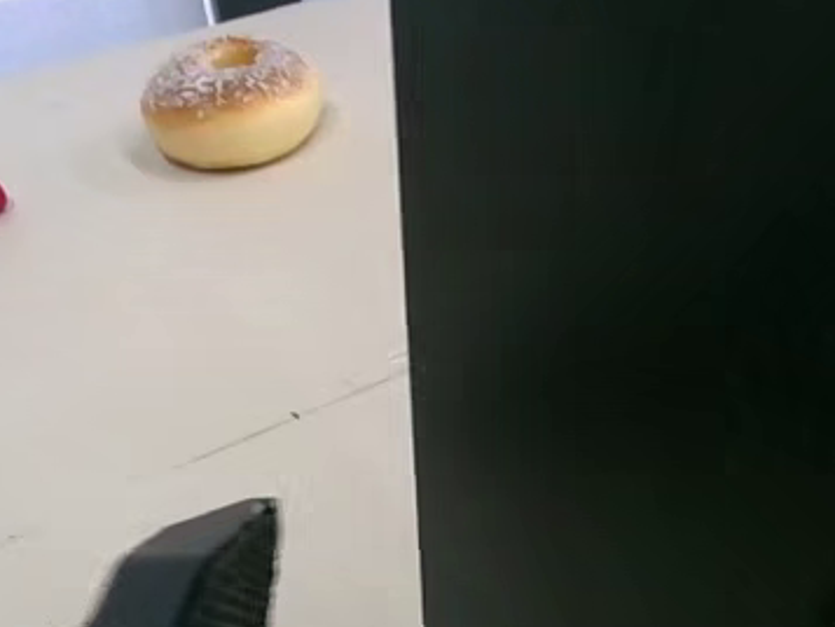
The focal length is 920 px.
(1) Is the doughnut's width under 10 cm?
Solution: yes
(2) What distance is the doughnut from the camera at, in cm? Answer in a sentence.
Solution: The distance from the camera to the doughnut comes out to 38.5 cm.
